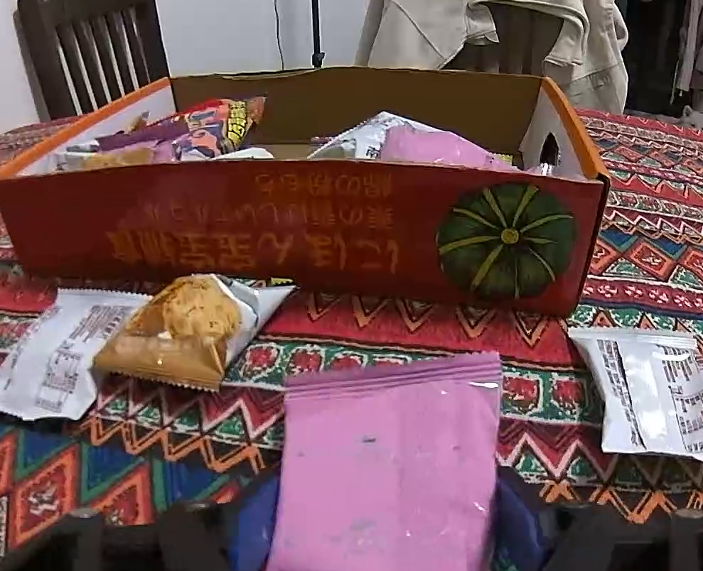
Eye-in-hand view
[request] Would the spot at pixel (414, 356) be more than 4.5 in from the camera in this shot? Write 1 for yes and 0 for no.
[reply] 1
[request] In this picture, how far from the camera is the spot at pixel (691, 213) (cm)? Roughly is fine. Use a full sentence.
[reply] The spot at pixel (691, 213) has a depth from the camera of 33 cm.
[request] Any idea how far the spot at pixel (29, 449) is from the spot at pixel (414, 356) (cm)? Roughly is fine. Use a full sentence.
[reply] As the crow flies, the spot at pixel (29, 449) to the spot at pixel (414, 356) is 16 cm.
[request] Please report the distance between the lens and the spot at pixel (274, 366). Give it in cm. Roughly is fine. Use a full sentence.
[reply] The spot at pixel (274, 366) has a depth from the camera of 21 cm.
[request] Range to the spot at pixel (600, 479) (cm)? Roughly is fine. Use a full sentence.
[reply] The camera sees the spot at pixel (600, 479) at a depth of 16 cm.
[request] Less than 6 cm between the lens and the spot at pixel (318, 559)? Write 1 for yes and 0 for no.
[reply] 0
